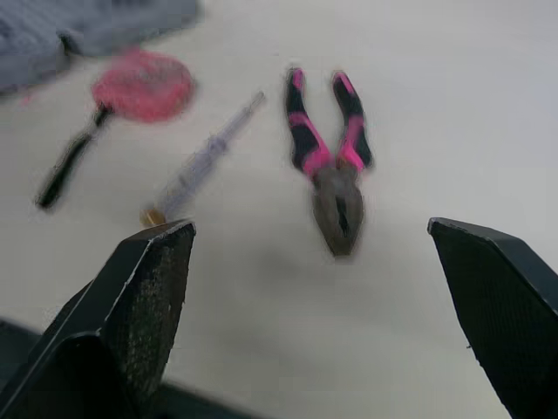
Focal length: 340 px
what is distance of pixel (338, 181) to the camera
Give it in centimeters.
About 19.5 cm from the camera.
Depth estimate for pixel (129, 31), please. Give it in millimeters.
Pixel (129, 31) sits about 278 mm away.
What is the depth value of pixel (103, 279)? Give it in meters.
Close to 0.062 m.
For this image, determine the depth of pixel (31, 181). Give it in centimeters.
Roughly 18.6 cm from the viewpoint.
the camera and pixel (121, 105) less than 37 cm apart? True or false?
True.
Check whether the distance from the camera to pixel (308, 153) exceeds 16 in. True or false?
False.
